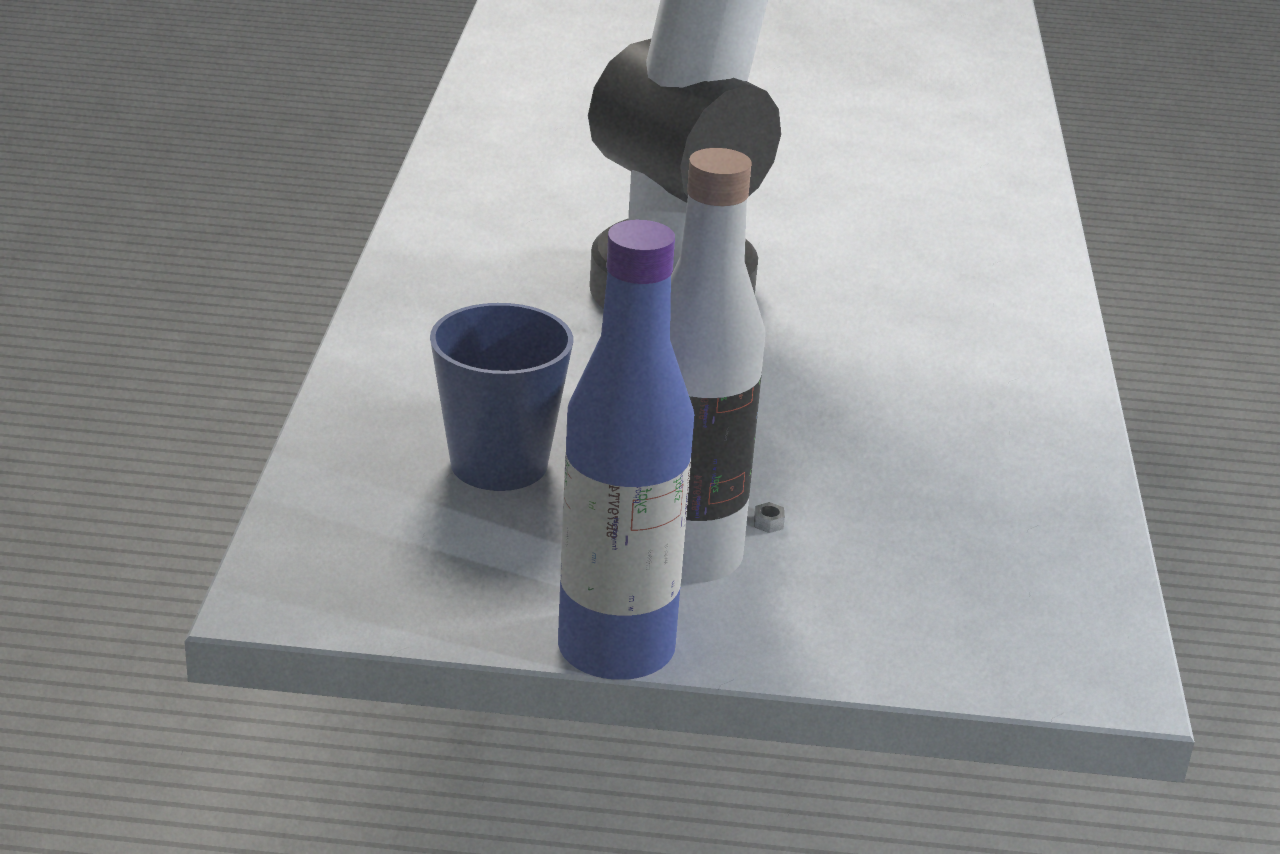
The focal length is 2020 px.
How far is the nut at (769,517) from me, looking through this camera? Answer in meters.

It's 1.12 metres away.

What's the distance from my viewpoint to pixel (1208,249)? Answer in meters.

Roughly 2.95 metres from the viewpoint.

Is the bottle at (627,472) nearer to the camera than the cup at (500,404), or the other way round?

Should be the bottle.

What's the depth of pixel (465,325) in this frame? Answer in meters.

It's roughly 1.14 metres from the lens.

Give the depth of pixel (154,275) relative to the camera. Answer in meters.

About 2.71 metres.

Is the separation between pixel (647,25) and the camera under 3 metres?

yep

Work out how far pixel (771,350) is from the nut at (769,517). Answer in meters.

Roughly 0.20 metres in a straight line.

